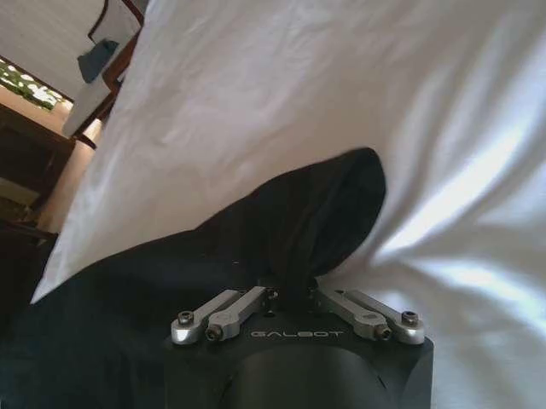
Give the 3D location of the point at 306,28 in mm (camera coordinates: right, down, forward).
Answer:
(43, -204, 377)

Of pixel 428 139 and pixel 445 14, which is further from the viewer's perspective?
pixel 445 14

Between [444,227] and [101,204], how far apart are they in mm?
541

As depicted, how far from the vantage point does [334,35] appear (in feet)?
1.115

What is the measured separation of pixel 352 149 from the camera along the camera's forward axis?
255 mm

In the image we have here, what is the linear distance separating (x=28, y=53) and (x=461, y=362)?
4689mm

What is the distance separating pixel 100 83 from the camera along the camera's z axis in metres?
3.151

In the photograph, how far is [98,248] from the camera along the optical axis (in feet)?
1.605

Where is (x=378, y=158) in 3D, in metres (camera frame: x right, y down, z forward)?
(0.074, -0.034, 0.227)

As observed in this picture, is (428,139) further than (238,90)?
No

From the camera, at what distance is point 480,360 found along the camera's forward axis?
0.509ft

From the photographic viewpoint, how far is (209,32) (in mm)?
579

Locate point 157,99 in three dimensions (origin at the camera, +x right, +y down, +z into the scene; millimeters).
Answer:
(-201, -194, 597)

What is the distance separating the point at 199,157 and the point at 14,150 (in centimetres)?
490.4

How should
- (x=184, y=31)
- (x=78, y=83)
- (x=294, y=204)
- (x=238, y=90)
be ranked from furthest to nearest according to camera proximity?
(x=78, y=83) > (x=184, y=31) > (x=238, y=90) > (x=294, y=204)

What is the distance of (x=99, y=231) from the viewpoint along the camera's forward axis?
0.520 meters

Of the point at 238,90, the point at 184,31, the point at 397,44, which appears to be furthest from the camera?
the point at 184,31

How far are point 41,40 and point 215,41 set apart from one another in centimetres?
399.8

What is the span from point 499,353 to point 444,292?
0.034 metres

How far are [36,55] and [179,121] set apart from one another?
13.850ft

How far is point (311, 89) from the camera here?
33.2 cm

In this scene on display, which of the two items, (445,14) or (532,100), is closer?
(532,100)

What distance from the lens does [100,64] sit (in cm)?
324.5
